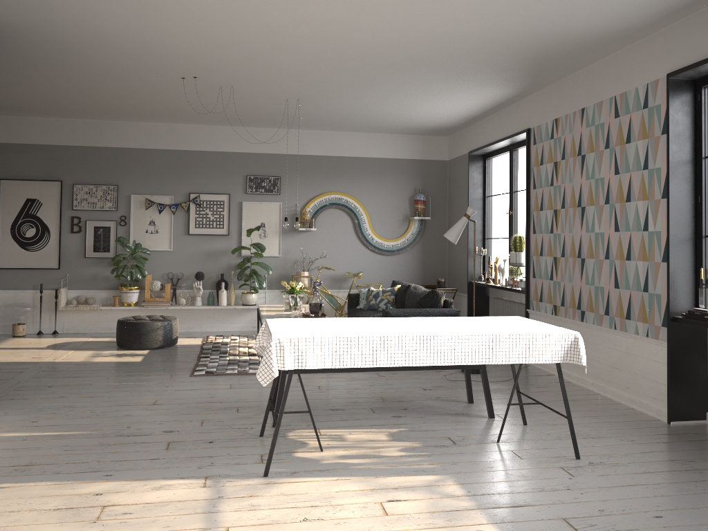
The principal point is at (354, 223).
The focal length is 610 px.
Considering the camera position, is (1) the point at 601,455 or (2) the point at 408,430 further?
(2) the point at 408,430

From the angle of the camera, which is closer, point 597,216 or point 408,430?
point 408,430

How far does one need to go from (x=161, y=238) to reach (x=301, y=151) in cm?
239

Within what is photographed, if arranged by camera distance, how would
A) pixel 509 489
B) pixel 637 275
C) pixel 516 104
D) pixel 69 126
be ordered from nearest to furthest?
pixel 509 489, pixel 637 275, pixel 516 104, pixel 69 126

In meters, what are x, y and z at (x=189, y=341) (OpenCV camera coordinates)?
(-2.14, 1.53, 7.93)

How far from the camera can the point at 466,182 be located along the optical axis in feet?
28.9

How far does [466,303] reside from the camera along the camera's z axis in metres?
8.71

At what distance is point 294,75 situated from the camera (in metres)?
6.19

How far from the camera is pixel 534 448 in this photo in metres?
3.95

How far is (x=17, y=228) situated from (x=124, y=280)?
1.58 m

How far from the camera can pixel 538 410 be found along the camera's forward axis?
4856 mm

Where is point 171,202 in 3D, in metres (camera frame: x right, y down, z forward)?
(-2.62, -0.31, 8.80)

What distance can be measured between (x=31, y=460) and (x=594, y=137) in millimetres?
5082

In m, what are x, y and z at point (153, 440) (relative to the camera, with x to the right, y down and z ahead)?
(-1.32, 1.42, 4.01)

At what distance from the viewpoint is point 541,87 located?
6542 millimetres

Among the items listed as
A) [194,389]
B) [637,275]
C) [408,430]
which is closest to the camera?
[408,430]

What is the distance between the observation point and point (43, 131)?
28.0ft

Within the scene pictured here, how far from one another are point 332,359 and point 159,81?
4.31 m

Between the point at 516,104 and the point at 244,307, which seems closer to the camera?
the point at 516,104

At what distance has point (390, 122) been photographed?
857 cm

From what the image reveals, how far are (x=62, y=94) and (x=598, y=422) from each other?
6.56 metres

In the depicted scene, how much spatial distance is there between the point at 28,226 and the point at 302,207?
3.81 meters

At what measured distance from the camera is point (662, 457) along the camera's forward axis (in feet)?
12.5
